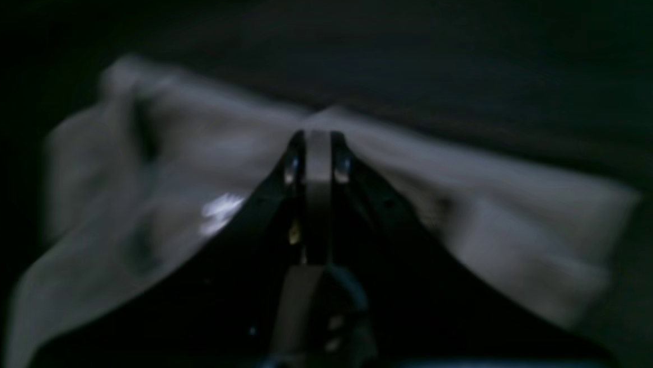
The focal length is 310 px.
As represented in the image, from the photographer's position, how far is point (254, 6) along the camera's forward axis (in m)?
0.156

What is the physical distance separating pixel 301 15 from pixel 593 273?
0.537 feet

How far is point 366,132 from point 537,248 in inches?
3.14

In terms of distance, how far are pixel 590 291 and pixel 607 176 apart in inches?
1.68

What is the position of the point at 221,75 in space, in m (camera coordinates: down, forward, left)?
(-0.057, 0.159, 0.055)

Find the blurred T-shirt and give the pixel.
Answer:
(496,218)

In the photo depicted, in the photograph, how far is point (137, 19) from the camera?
17.7 centimetres

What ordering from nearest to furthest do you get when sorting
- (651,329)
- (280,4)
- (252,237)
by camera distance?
1. (252,237)
2. (651,329)
3. (280,4)

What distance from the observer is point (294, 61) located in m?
0.149

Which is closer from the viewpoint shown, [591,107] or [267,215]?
[267,215]

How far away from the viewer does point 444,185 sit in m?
0.126

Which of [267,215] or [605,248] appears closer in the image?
[267,215]

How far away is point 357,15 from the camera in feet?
0.464

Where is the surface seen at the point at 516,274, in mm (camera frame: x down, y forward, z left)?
(33, 114, -70)

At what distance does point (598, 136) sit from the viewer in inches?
4.51

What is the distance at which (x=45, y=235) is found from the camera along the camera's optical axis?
0.186 m

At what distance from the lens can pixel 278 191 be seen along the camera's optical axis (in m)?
0.082

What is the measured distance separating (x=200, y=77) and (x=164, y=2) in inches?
2.11
